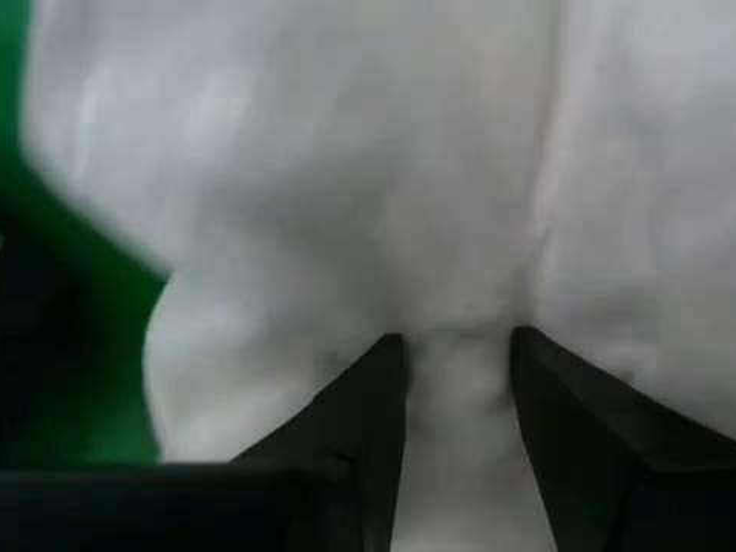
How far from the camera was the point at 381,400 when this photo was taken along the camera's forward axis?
3.00 inches

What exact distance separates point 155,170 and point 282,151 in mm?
34

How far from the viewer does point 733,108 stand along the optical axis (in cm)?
8.5

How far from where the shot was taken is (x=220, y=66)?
0.112 metres

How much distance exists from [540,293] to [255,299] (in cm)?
6.6

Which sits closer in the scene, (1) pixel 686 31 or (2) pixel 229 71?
(1) pixel 686 31

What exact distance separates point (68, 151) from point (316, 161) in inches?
2.68

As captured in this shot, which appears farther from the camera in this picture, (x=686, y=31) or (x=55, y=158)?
(x=55, y=158)

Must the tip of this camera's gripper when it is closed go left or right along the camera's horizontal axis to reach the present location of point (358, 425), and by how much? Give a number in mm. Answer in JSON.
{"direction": "left", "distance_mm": 21}

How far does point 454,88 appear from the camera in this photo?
101mm

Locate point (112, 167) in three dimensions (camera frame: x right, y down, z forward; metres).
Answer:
(-0.062, -0.026, 0.126)

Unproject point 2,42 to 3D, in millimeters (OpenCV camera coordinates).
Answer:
(-92, -59, 133)

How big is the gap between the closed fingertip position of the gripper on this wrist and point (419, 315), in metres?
0.014

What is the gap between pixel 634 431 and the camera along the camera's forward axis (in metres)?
0.061

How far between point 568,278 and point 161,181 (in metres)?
0.097

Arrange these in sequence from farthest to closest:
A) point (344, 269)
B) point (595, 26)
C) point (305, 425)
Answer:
1. point (344, 269)
2. point (595, 26)
3. point (305, 425)

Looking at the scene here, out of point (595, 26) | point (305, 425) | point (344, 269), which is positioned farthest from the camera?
point (344, 269)

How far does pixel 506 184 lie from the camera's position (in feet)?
0.341

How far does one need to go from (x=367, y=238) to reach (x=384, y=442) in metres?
0.049

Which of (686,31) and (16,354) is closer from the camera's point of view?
(686,31)

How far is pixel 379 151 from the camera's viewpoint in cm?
10.7

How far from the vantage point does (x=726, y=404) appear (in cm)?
9.5

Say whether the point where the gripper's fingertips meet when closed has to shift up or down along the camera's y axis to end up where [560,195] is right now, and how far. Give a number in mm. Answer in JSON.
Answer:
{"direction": "up", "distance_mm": 36}

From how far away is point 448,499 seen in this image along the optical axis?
0.118m

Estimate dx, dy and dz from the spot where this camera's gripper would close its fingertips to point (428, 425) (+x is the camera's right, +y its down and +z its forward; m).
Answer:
(-0.005, 0.016, 0.008)

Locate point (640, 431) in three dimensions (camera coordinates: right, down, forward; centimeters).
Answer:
(3.5, 2.0, 6.1)
